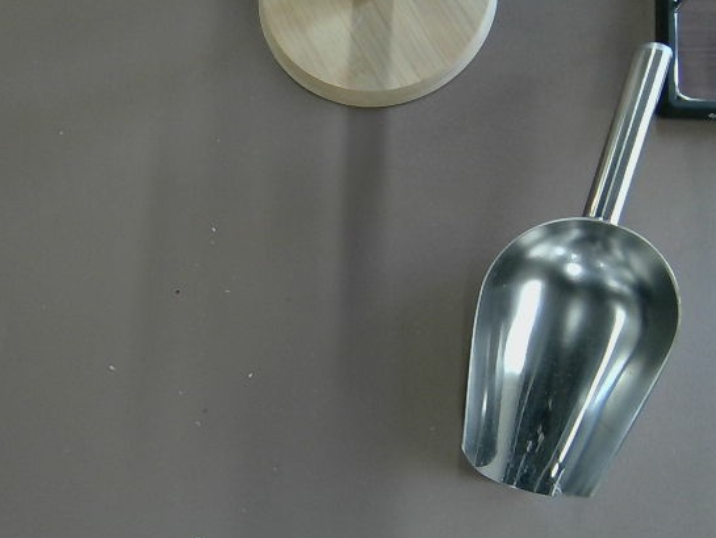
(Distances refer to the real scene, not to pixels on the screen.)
The direct distance between the spot at column 63, row 15 and the spot at column 158, row 220 works out to 164 mm.
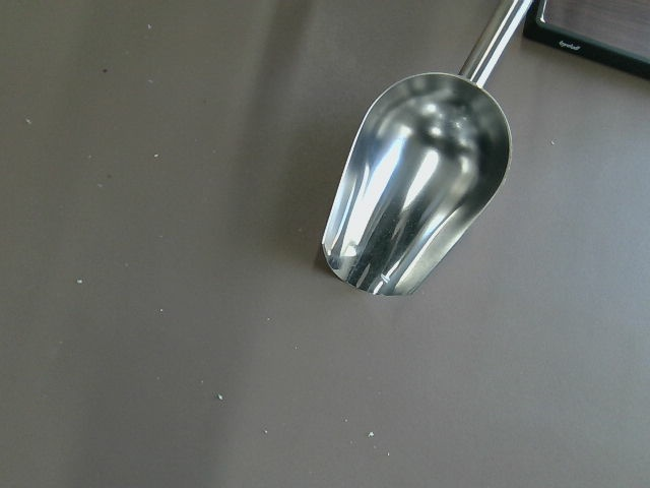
The direct distance between the spot at column 293, row 318 and the spot at column 318, row 468 works out to 99 mm.
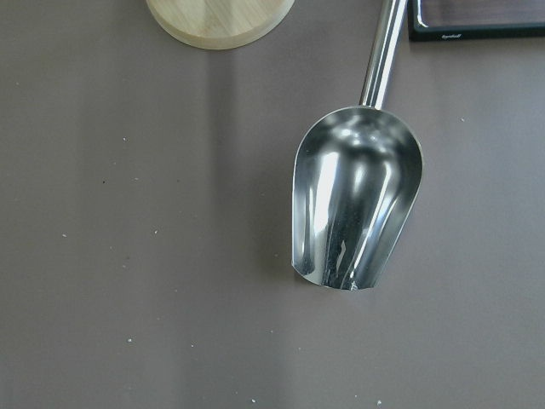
The direct distance between the spot at column 144, row 46 and the spot at column 507, row 250 works out to 372 mm.
